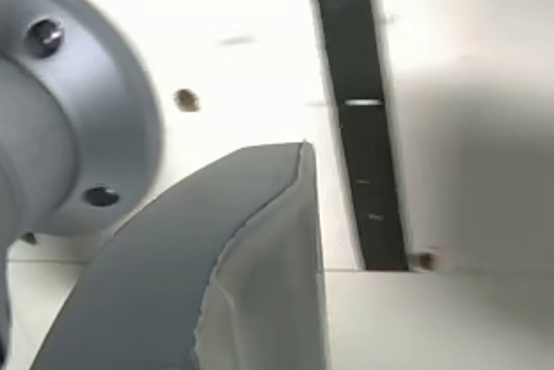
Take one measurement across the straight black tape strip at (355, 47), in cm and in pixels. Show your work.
Real size: about 1.9 cm
Endpoints: (323, 52), (381, 44)
Size in the image = sqrt((381 - 323)^2 + (52 - 44)^2) = 59 px
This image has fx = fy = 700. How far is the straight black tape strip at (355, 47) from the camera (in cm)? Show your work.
Depth = focal length * real size / size in the image = 700 * 1.9 / 59 = 22.5 cm
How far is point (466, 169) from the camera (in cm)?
23.0
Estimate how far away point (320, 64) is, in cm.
22.4
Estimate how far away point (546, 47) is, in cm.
20.2
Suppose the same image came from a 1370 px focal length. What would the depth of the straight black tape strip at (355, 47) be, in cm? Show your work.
Depth = focal length * real size / size in the image = 1370 * 1.9 / 59 = 44.1 cm
